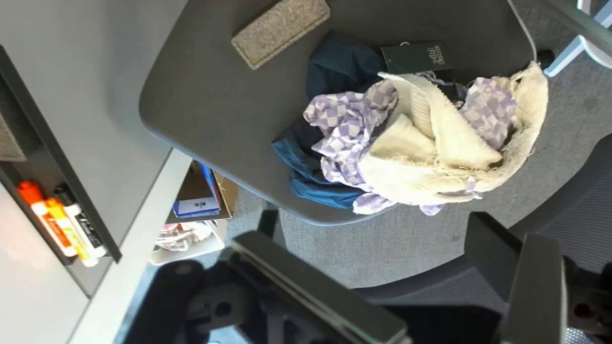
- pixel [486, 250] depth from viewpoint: 146 mm
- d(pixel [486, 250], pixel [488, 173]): 314 mm
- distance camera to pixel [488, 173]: 423 mm
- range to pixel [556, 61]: 1187 mm
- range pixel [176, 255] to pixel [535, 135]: 1595 mm
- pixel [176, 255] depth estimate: 1686 mm
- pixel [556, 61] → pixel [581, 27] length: 953 mm
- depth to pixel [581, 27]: 414 mm
